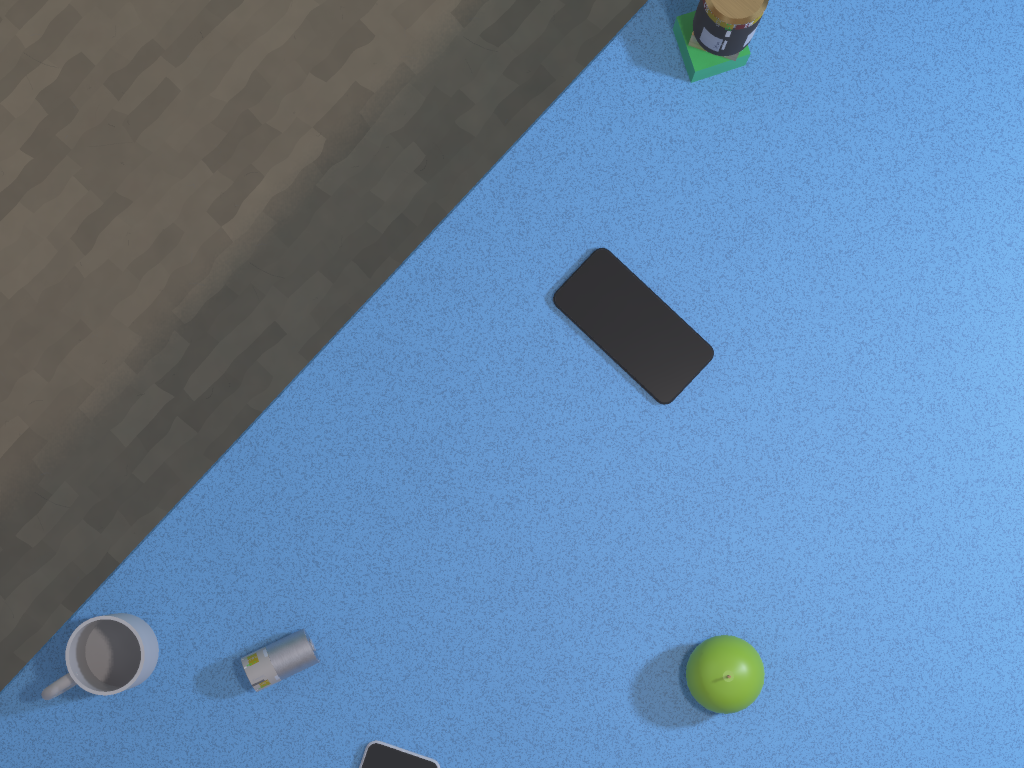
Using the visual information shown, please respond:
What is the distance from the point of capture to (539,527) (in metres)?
2.146

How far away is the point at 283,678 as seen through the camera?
211.5 cm

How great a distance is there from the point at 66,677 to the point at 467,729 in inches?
13.88

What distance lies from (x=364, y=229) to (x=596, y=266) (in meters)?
0.718

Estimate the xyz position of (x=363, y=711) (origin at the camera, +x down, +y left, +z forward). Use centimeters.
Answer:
(28.9, 13.1, 213.5)

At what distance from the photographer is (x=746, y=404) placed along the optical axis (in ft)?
7.063

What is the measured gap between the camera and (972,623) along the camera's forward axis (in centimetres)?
214.0

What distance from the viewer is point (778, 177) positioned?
216.6 centimetres

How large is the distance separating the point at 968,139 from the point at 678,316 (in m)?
0.307

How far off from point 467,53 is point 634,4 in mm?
205

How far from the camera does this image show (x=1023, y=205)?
2165 mm

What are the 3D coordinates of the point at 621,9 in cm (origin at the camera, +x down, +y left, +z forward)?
(-44.0, -12.9, 283.9)

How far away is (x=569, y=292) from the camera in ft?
7.058

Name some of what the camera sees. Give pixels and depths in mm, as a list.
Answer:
- phone (633,326): 2149 mm
- battery (280,660): 2105 mm

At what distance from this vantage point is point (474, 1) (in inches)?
111.82
